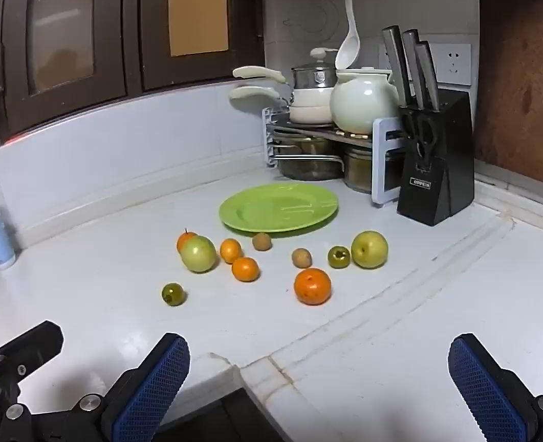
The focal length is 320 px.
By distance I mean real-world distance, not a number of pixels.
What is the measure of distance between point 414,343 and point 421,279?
0.372 feet

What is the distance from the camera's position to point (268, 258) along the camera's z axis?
456 mm

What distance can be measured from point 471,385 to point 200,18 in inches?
36.74

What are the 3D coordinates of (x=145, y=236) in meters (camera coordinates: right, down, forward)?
(-0.243, 0.026, 0.569)

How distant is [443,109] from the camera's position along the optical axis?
0.408 m

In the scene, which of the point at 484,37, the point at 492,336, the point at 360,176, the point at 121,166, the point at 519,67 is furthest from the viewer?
the point at 121,166

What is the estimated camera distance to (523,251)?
15.17 inches

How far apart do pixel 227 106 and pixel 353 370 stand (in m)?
0.710

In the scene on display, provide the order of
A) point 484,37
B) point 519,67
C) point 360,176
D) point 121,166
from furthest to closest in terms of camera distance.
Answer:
point 121,166 > point 360,176 > point 484,37 > point 519,67

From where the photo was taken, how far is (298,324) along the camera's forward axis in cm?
32.7

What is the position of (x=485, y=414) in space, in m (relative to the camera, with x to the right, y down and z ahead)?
(0.060, 0.056, 0.063)

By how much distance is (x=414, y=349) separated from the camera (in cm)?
26.9

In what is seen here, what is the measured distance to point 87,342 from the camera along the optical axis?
1.061ft

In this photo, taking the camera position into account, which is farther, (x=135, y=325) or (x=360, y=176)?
(x=360, y=176)

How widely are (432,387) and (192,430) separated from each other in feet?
0.810

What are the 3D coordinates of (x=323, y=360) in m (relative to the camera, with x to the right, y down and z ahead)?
(0.047, 0.133, 0.278)

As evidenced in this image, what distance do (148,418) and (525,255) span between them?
530 mm

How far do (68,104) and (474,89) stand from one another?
0.916 m

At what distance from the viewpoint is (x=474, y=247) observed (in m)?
0.417

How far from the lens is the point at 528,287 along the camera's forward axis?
0.312 m

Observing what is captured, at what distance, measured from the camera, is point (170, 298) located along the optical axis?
372mm

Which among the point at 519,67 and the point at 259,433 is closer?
the point at 259,433
